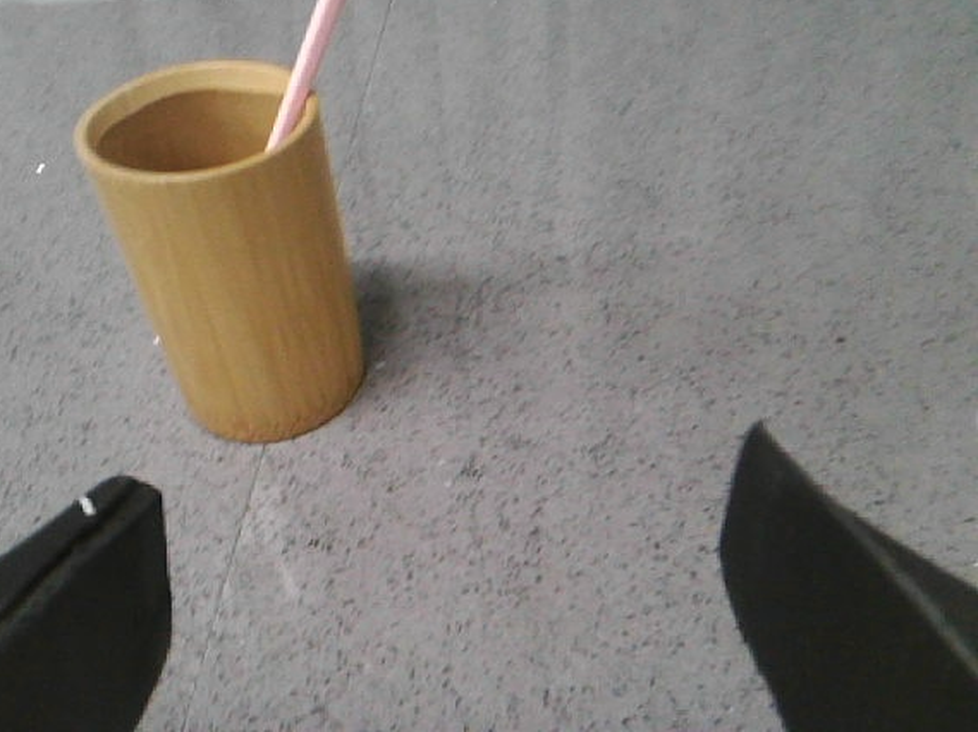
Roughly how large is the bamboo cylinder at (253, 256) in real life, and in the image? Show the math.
Actual span: about 14.9 cm
Opposite edges: (171, 67), (324, 420)
Span in the image = sqrt((324 - 171)^2 + (420 - 67)^2) = 385 px
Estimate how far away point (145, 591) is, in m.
0.109
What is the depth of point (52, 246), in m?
0.462
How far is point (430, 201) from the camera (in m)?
0.464
